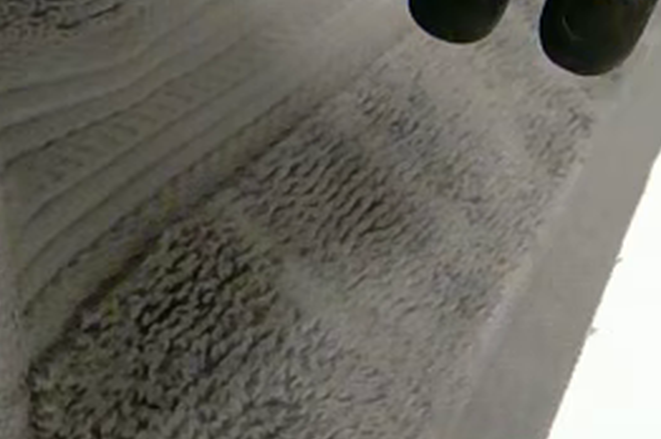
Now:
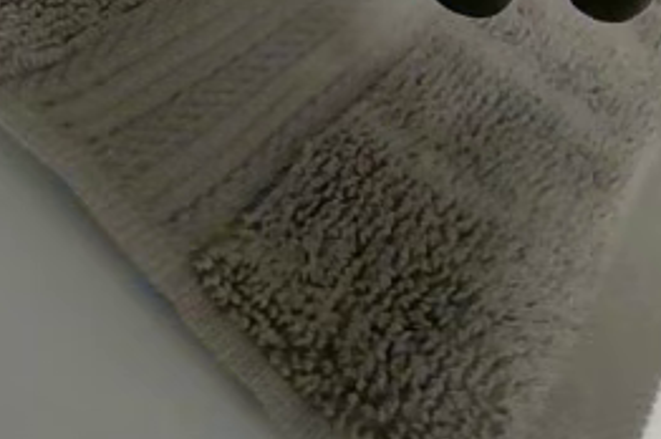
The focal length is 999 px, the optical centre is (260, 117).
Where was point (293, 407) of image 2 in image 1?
out of view
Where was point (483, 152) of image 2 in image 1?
[349, 263]
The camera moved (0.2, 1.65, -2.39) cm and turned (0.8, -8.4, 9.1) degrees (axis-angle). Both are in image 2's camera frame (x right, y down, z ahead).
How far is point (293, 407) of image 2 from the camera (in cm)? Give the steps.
Match in image 1: out of view, so can't triangulate
Depth by eye ≈ 14.5 cm
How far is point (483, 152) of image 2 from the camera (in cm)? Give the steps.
Match in image 1: (349, 263)
Lens distortion: small
Corrected for the turn = (349, 263) rotated by (-0.8, 8.4, -9.1) degrees = (523, 253)
Shift in y = 253 − 152 = 101 px
Pixels from centre = 253 − 117 = 136 px
Depth = (focal length × move down − pixels from centre × move ahead) ÷ shift = (999 × 1.65 − 136 × (-2.39)) ÷ 101 = (1648.35 − (-325.04)) ÷ 101 = 1973.39 ÷ 101 = 19.5 cm
